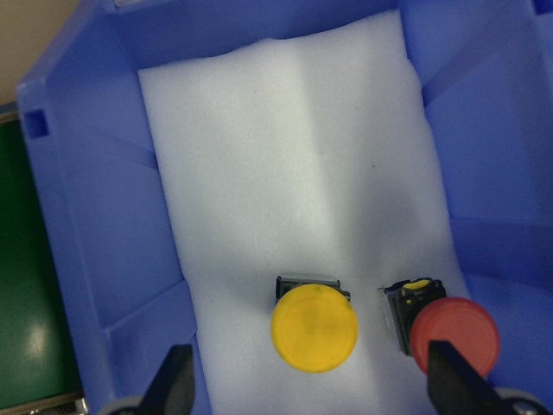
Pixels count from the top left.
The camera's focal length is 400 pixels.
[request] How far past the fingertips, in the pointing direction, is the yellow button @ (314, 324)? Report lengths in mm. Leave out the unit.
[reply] 19
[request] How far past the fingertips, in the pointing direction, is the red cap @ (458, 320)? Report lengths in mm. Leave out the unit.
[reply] 20
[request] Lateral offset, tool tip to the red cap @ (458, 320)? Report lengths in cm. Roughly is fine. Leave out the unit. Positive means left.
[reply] -7
